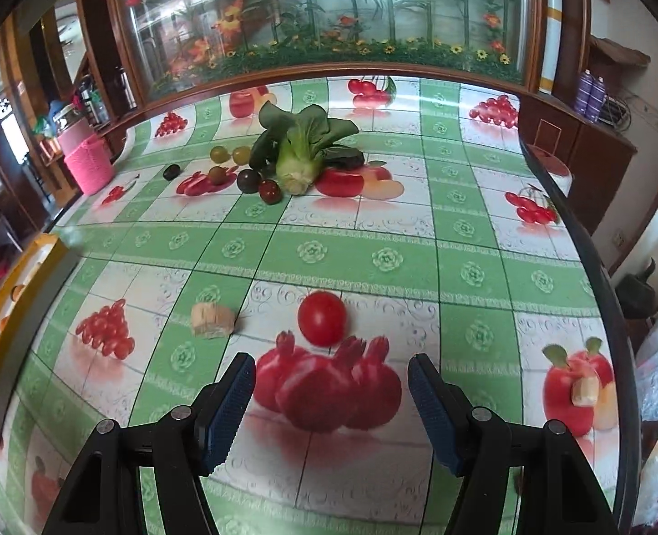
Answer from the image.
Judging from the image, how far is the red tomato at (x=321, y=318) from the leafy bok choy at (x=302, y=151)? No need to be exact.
roughly 0.18 m
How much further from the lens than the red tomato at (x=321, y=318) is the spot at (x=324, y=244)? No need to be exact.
roughly 0.07 m
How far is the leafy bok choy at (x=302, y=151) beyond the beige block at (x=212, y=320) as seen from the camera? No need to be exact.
roughly 0.10 m
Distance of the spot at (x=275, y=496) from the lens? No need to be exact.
roughly 0.11 m
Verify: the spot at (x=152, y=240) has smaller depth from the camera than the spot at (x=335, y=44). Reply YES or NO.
YES
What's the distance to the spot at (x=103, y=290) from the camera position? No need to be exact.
roughly 0.21 m
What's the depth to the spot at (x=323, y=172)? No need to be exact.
roughly 0.29 m
